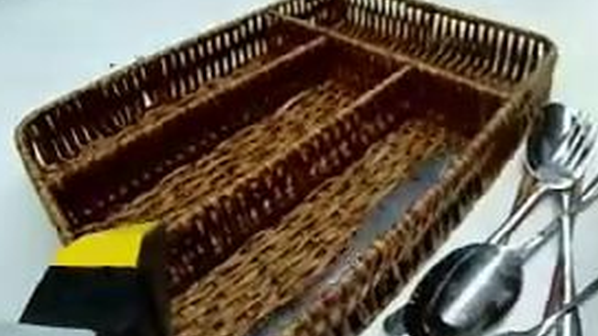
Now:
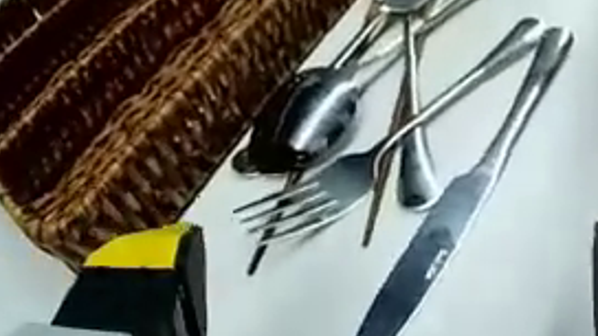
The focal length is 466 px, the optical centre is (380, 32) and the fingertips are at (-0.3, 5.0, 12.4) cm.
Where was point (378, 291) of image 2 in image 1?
out of view
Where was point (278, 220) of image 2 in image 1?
out of view
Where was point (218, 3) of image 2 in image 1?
[365, 146]
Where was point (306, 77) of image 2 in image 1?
[466, 251]
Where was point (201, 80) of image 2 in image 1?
[382, 252]
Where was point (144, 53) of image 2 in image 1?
[285, 188]
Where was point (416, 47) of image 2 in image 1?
[570, 227]
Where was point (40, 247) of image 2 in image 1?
out of view
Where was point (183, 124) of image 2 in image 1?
[356, 292]
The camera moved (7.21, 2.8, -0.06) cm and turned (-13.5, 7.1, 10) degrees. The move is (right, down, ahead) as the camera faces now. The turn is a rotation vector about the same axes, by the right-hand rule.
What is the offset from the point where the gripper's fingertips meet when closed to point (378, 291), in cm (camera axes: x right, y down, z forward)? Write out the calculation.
Same point in image 1: out of view, so can't triangulate
Depth by eye ≈ 16.8 cm
Right of the camera ≈ -0.1 cm
Down from the camera ≈ 10.5 cm
Offset = (right, down, depth) - fingertips = (-0.1, 10.5, 16.8) - (-0.3, 5.0, 12.4) = (0.2, 5.5, 4.4) cm
Is that point where the fingertips would close? no
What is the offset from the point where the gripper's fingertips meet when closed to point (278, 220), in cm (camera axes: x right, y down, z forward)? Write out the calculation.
Same point in image 1: out of view, so can't triangulate
Depth by eye ≈ 19.8 cm
Right of the camera ≈ -4.7 cm
Down from the camera ≈ 8.7 cm
Offset = (right, down, depth) - fingertips = (-4.7, 8.7, 19.8) - (-0.3, 5.0, 12.4) = (-4.4, 3.7, 7.4) cm
Is that point where the fingertips would close? no
